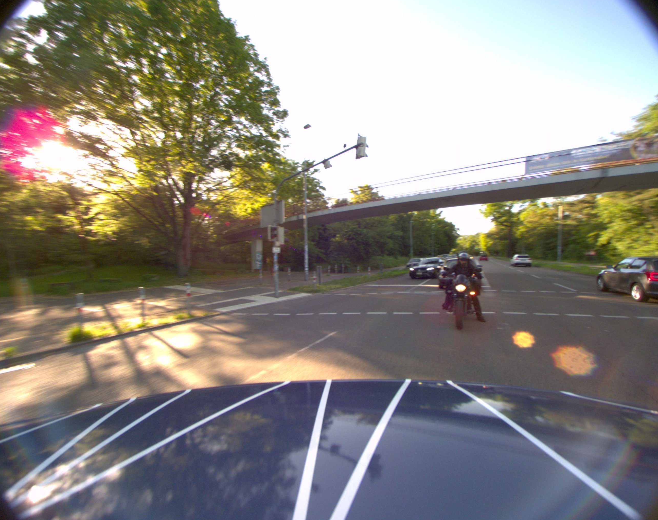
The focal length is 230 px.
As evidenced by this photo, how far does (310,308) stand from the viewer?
833 centimetres

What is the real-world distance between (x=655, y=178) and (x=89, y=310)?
2544 cm

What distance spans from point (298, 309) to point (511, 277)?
14.5m

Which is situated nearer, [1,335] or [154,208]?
[1,335]

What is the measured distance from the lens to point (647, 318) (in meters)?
5.74

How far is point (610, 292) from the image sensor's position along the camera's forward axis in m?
9.21

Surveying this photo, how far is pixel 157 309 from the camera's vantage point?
331 inches

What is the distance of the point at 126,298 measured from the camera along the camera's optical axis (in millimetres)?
10892

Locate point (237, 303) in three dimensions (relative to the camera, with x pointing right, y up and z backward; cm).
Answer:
(-363, -174, -926)

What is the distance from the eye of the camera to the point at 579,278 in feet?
47.2

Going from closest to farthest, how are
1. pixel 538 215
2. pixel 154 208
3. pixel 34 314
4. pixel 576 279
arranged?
pixel 34 314 → pixel 576 279 → pixel 154 208 → pixel 538 215

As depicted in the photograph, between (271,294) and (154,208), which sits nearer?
(271,294)

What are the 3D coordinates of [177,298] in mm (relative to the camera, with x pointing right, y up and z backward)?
(-6845, -1734, -10558)

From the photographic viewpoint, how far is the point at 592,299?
790 centimetres

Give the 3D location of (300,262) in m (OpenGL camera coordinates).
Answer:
(-3.54, -0.31, -29.65)

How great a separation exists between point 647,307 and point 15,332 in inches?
685

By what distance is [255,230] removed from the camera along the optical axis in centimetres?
2504

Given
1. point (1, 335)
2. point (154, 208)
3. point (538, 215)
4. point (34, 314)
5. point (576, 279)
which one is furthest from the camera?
point (538, 215)

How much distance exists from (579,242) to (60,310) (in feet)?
167

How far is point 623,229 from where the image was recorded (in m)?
21.2

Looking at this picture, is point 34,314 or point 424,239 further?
point 424,239

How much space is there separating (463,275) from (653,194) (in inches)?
1182

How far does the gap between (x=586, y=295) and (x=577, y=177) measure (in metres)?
7.18
